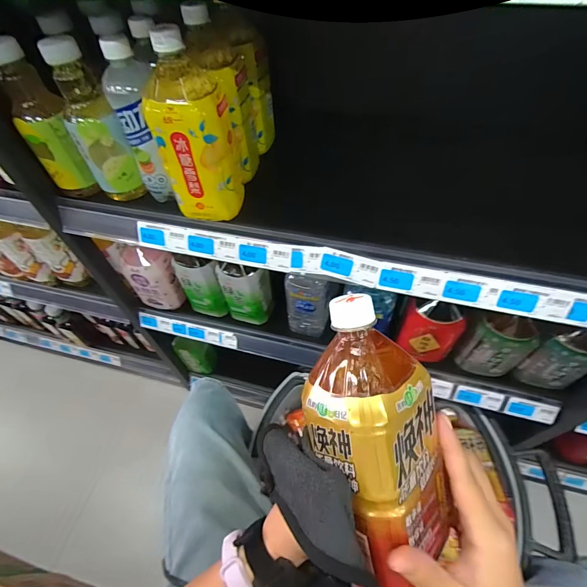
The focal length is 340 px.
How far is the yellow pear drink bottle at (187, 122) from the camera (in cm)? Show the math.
Opposite edges: (154, 26), (229, 220)
Physical size ≈ 25.4 cm
Apparent size = √((229 − 154)² + (220 − 26)²) = 208 px
Depth = focal length × physical size / apparent size = 340 × 25.4 / 208 = 41.5 cm
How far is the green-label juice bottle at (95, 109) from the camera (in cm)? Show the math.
Opposite edges: (44, 37), (133, 200)
Physical size ≈ 24.9 cm
Apparent size = √((133 − 44)² + (200 − 37)²) = 186 px
Depth = focal length × physical size / apparent size = 340 × 24.9 / 186 = 45.5 cm
